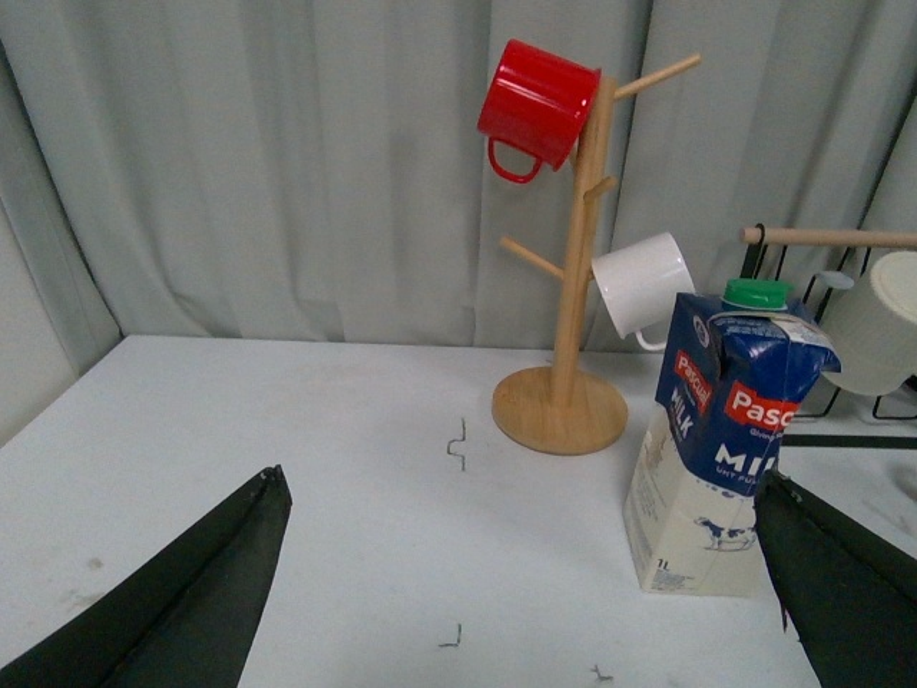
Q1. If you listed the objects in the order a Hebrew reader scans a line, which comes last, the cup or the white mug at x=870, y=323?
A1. the cup

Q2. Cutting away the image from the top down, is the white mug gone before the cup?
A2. no

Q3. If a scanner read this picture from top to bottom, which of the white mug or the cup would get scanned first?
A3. the cup

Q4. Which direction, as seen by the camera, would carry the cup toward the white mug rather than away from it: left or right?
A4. right

